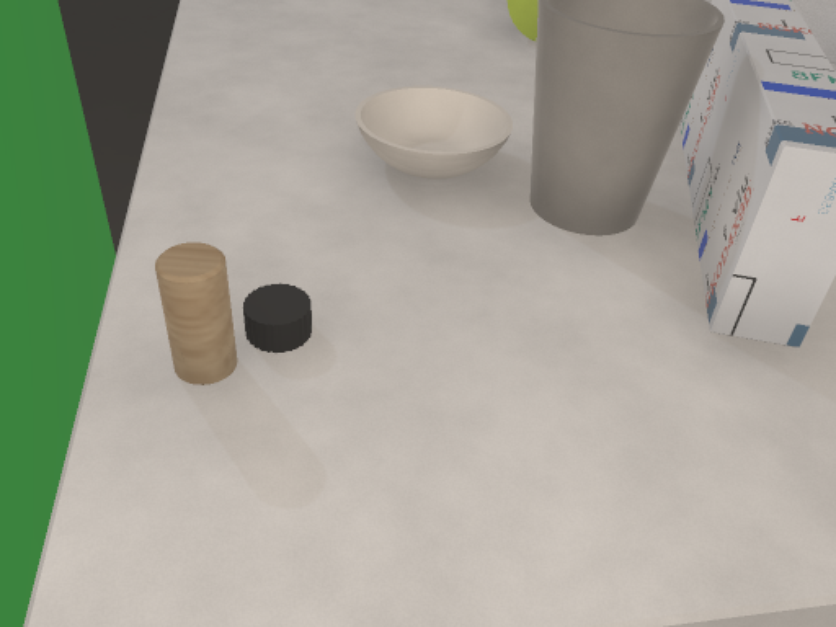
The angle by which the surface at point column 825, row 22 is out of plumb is 44 deg.
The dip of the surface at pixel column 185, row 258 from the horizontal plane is 0 deg.
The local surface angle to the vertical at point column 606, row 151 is 7 deg.
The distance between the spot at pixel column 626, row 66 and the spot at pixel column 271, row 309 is 17 cm.
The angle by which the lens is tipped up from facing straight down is 51 deg.
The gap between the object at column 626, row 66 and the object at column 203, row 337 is 17 cm.
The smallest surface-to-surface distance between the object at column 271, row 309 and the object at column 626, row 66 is 14 cm.
